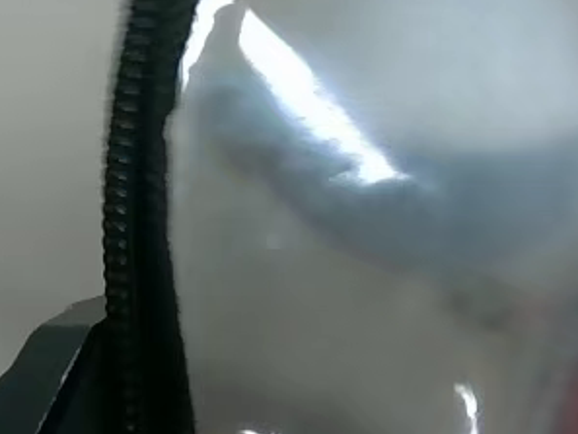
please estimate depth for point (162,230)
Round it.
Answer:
around 0.08 m
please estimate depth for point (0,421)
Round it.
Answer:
around 0.07 m
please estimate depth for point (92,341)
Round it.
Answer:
around 0.07 m
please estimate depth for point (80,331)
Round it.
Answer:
around 0.07 m
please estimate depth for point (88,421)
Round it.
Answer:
around 0.07 m
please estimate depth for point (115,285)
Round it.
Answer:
around 0.08 m
